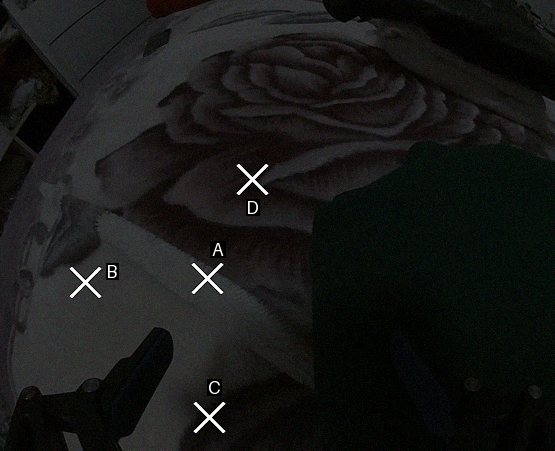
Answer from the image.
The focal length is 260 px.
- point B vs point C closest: point C
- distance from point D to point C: 191 millimetres
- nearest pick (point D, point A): point A
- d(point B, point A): 159 millimetres
